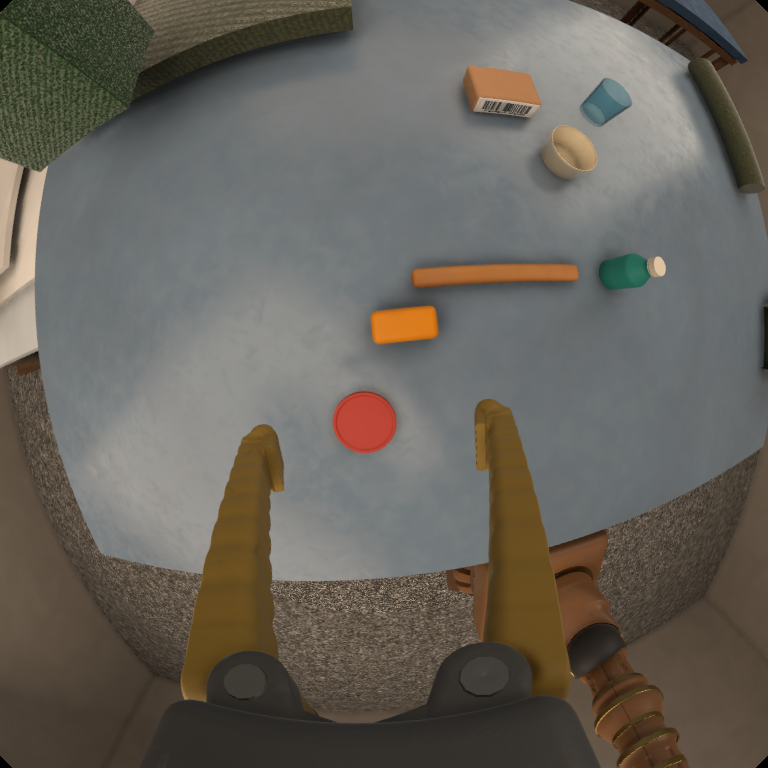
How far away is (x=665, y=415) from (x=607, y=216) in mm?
459

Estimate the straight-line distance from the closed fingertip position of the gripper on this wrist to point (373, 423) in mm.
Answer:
292

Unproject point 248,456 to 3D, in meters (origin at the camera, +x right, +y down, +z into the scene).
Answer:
(-0.081, 0.043, 0.177)

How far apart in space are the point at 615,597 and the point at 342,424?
8.427 feet

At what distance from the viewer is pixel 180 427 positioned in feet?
1.726

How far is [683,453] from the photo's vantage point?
0.561 meters

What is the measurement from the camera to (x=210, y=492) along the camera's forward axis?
1.805ft

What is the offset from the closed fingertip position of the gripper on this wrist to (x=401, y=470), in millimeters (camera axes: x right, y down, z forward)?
(36, 110, 314)

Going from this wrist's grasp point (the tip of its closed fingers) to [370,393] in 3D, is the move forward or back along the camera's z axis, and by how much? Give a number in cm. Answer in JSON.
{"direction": "forward", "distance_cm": 28.0}

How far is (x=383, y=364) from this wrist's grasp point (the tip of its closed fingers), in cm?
29.0

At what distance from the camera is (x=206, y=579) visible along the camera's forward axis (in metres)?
0.075

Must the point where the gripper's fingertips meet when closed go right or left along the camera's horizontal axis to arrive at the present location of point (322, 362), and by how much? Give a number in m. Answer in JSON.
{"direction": "left", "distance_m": 0.093}

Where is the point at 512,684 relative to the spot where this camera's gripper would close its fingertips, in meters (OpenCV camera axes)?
(0.028, 0.013, -0.195)

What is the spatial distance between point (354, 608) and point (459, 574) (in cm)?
88.4

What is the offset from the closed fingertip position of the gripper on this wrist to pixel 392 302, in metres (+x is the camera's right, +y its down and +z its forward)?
(0.019, -0.168, 0.265)

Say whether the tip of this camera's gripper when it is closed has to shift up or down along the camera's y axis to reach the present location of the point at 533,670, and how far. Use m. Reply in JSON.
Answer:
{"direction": "down", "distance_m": 0.016}

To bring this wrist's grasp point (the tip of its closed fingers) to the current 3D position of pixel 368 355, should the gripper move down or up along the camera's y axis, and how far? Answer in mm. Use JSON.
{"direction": "up", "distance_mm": 85}

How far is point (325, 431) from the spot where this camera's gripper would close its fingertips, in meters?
0.316

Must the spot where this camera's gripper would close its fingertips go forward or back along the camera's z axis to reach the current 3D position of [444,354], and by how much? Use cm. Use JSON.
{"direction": "forward", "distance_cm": 28.0}

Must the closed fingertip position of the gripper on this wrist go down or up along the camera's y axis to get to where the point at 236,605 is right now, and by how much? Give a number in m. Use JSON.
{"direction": "down", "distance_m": 0.019}
